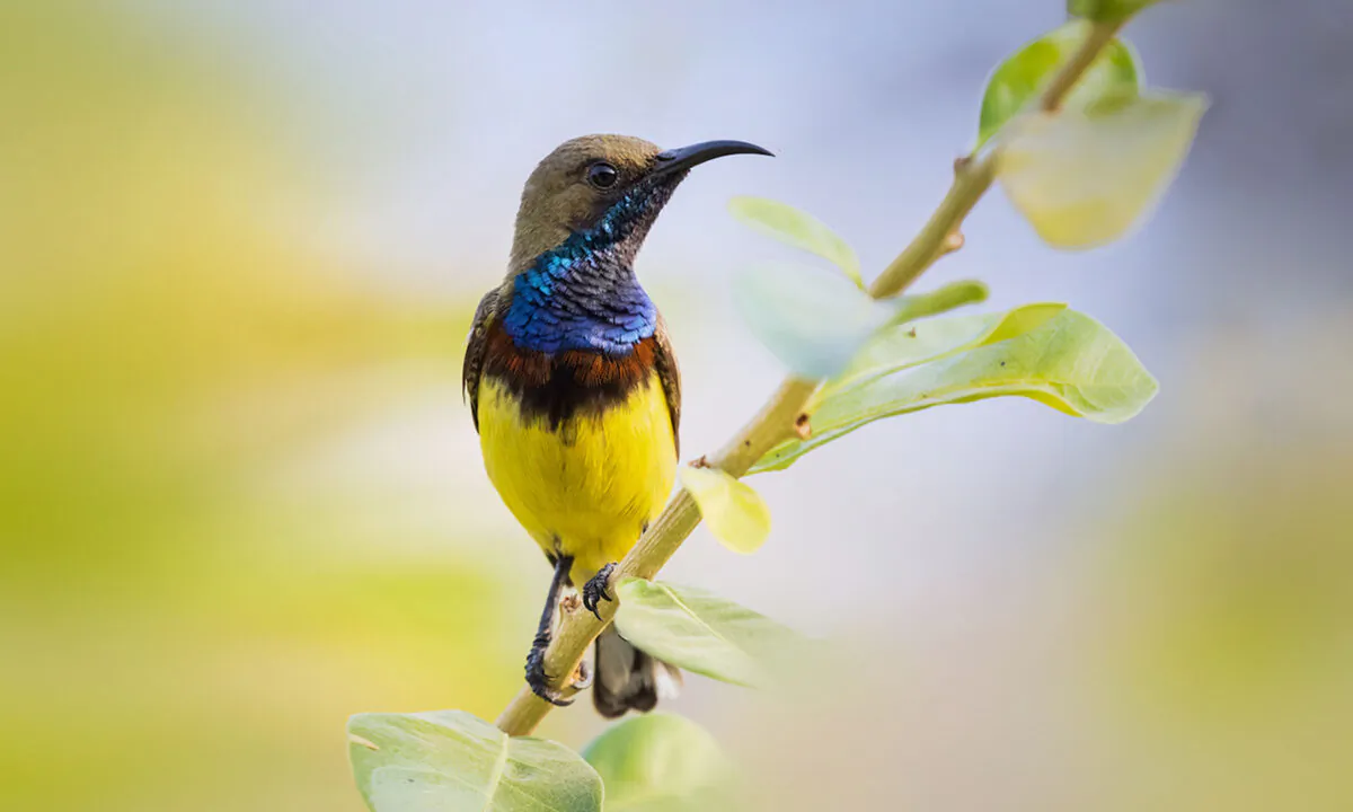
The range from the camera to the twig is 9 inches.
The range from the camera to the green leaf at (983, 372) is 9 inches.
The range from the camera to the spot at pixel (1095, 200) is 8 inches.
The range from the camera to the spot at pixel (1078, 168) is 8 inches.
